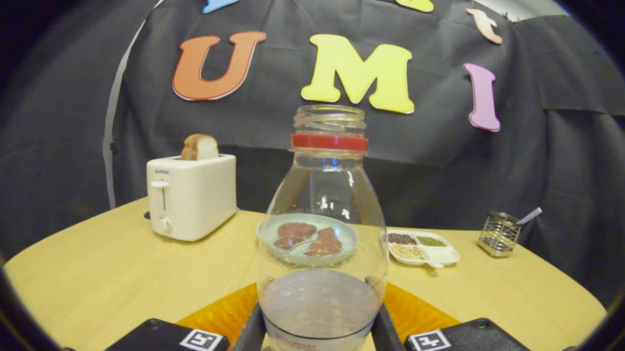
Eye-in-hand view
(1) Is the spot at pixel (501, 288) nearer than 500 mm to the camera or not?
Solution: yes
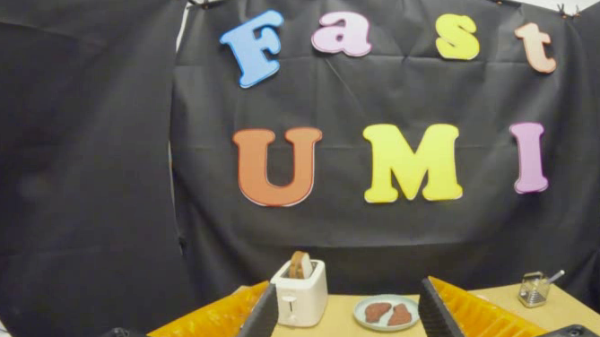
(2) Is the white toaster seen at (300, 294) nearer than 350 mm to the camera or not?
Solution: no
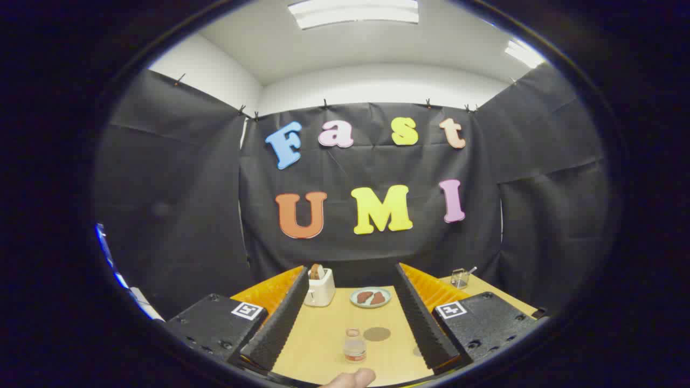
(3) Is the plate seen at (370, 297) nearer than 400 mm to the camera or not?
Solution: no
